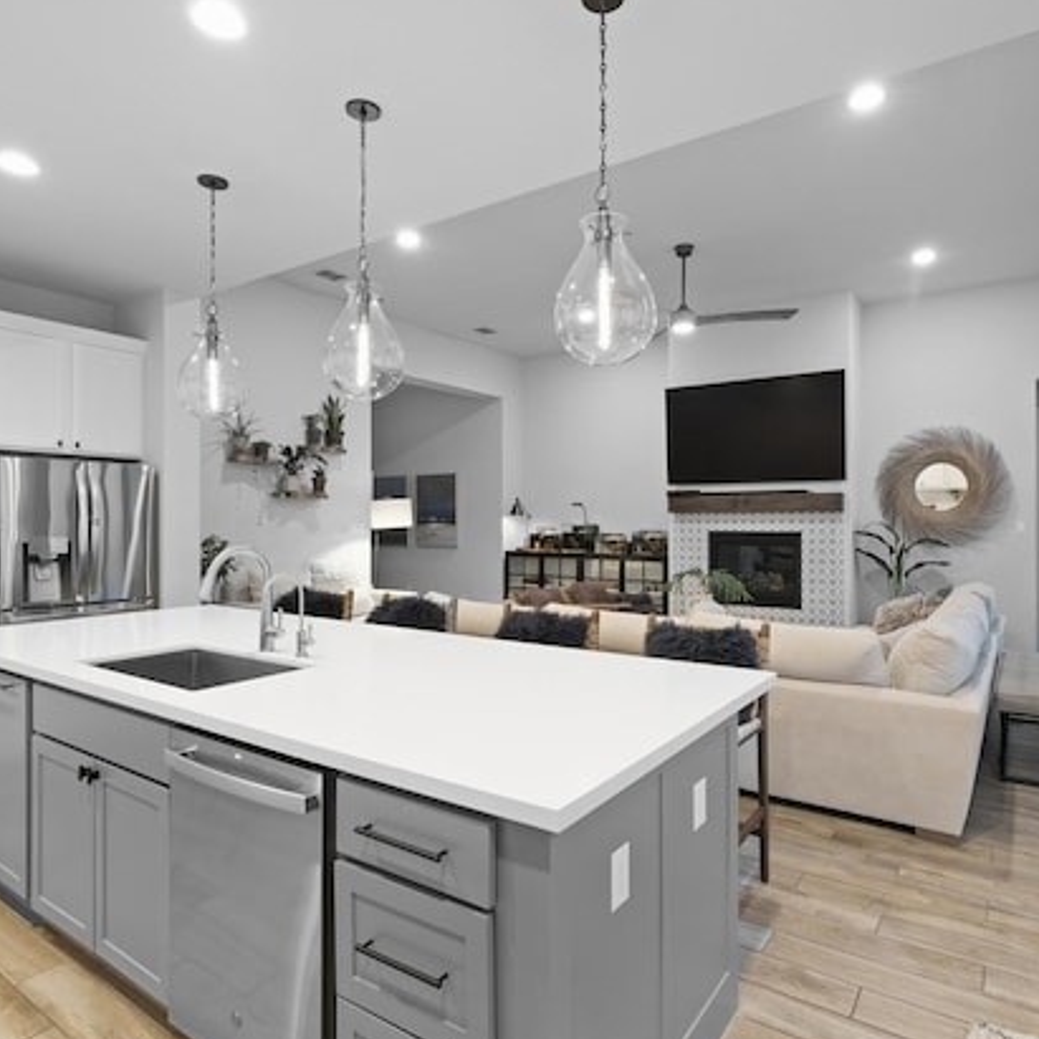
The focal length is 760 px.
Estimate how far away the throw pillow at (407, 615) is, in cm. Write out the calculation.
Endpoints: (369, 613), (448, 622)
Physical size ≈ 39.2 cm
Size in the image = √((448 − 369)² + (622 − 613)²) = 80 px
Depth = focal length × physical size ÷ size in the image = 760 × 39.2 ÷ 80 = 372.4 cm
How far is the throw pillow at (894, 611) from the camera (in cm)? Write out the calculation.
Endpoints: (871, 623), (923, 601)
Physical size ≈ 35.3 cm
Size in the image = √((923 − 871)² + (623 − 601)²) = 56 px
Depth = focal length × physical size ÷ size in the image = 760 × 35.3 ÷ 56 = 479.1 cm
